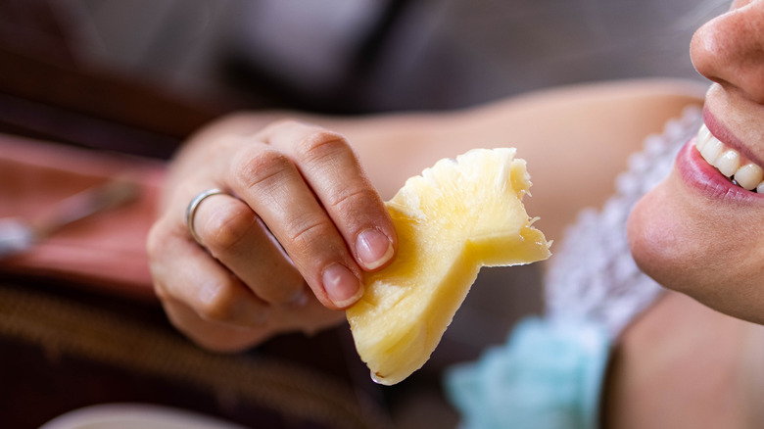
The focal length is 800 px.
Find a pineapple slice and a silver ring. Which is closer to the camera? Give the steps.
Pineapple slice: pixel (443, 255), depth ~ 23.7 cm
Silver ring: pixel (196, 207), depth ~ 29.5 cm
Comparison: 23.7 < 29.5
Answer: pineapple slice
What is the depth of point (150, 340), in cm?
39.2
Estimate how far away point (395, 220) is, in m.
0.251
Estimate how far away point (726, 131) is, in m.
0.253
